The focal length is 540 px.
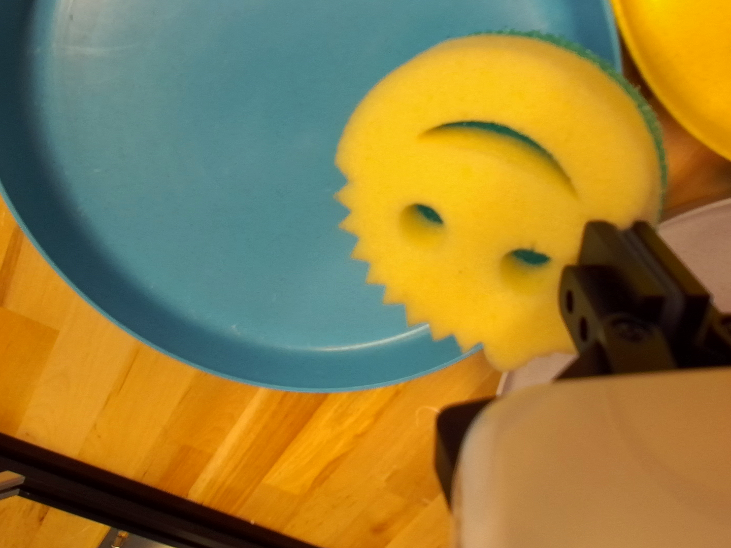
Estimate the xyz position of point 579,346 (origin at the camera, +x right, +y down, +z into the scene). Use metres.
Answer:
(0.054, 0.018, 0.133)

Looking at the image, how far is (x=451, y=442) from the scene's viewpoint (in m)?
0.095

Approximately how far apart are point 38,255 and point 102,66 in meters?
0.103

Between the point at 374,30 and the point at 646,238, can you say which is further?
the point at 374,30

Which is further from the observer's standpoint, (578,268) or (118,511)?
(118,511)

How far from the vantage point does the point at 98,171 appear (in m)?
0.245

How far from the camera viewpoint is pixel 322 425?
0.326 metres

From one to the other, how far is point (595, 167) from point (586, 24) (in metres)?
0.090

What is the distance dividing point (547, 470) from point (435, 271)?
0.363 ft

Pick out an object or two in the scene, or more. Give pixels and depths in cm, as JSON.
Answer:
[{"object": "round yellow smiley sponge", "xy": [479, 190], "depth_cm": 15.3}, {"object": "blue plate", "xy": [165, 197], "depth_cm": 25.1}]

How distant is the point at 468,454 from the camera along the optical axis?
0.074 meters

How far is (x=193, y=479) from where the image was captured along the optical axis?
35.1 cm

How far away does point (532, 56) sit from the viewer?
132 mm

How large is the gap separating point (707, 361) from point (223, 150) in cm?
20.0

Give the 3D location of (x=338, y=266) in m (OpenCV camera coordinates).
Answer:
(-0.013, -0.004, 0.267)

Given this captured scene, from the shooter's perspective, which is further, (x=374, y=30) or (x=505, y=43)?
(x=374, y=30)

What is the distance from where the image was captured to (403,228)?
0.562 feet

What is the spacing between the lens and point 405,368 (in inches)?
10.83
